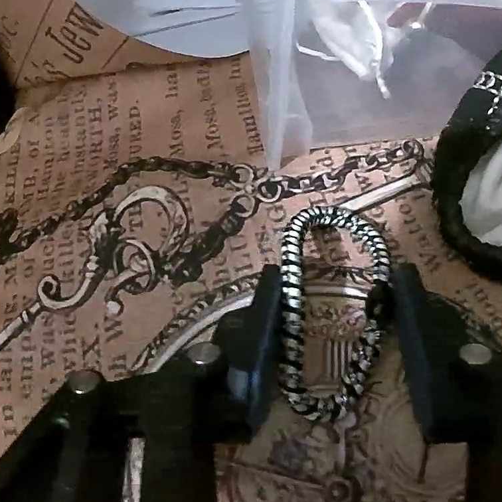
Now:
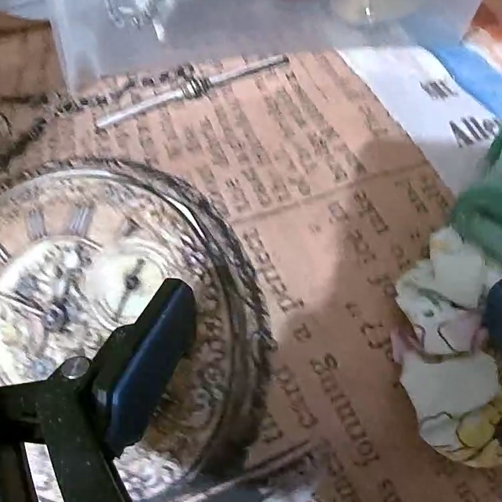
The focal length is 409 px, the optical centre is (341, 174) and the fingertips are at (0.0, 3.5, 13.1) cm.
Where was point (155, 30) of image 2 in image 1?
[381, 96]
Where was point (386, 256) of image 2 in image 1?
out of view
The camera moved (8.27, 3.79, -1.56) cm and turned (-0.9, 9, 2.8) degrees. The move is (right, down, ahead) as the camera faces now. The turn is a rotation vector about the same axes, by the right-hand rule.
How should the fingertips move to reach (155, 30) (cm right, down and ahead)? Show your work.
Match in image 1: (381, 96)
Lens distortion: too large to triangulate
Estimated depth ≈ 17.1 cm
Right of the camera ≈ -8.8 cm
Down from the camera ≈ -6.8 cm
From the fingertips = (right, down, depth) - fingertips = (-8.8, -6.8, 17.1) - (0.0, 3.5, 13.1) = (-8.8, -10.3, 4.0) cm
If I closed now, would that point be between the fingertips? no
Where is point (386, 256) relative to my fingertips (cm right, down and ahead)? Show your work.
Match in image 1: out of view, so can't triangulate
Estimated depth ≈ 14.5 cm
Right of the camera = (x - centre x) × depth / focal length = (386 - 341) × 14.5 / 409 = 1.6 cm
Down from the camera = (y - centre y) × depth / focal length = (256 - 174) × 14.5 / 409 = 2.9 cm
From the fingertips = (right, down, depth) - fingertips = (1.6, 2.9, 14.5) - (0.0, 3.5, 13.1) = (1.6, -0.6, 1.4) cm
If I closed now, would that point be between the fingertips? no
